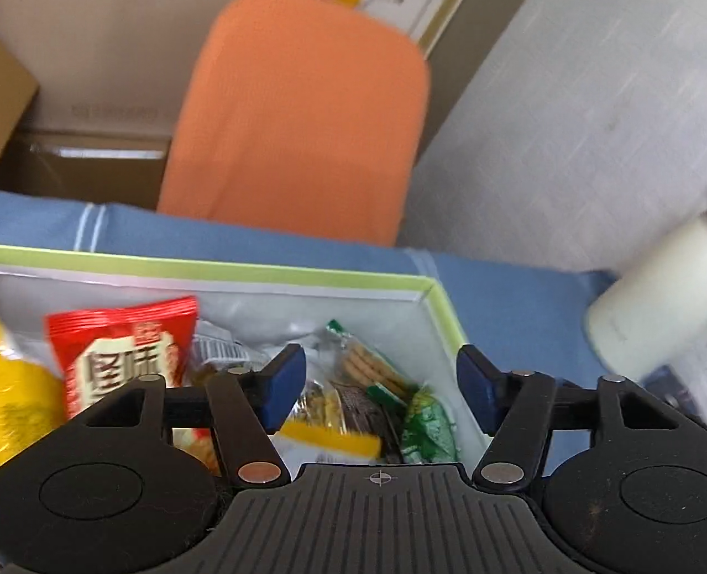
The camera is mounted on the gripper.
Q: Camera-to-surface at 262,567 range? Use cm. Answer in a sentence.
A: The distance from the camera to the surface at 262,567 is 4 centimeters.
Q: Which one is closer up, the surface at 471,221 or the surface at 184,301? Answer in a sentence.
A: In this photo, of the surface at 471,221 and the surface at 184,301, the one closer to the camera is the surface at 184,301.
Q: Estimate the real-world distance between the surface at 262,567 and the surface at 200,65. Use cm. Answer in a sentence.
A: The actual distance between the surface at 262,567 and the surface at 200,65 is close to 56 centimeters.
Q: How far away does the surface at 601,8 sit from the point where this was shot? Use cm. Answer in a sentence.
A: The depth at the surface at 601,8 is 55 centimeters.
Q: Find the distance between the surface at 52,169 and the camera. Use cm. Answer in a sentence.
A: The z-distance from the camera to the surface at 52,169 is 54 centimeters.
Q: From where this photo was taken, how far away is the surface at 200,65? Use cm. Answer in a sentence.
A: The surface at 200,65 appears at a camera distance of 46 centimeters.
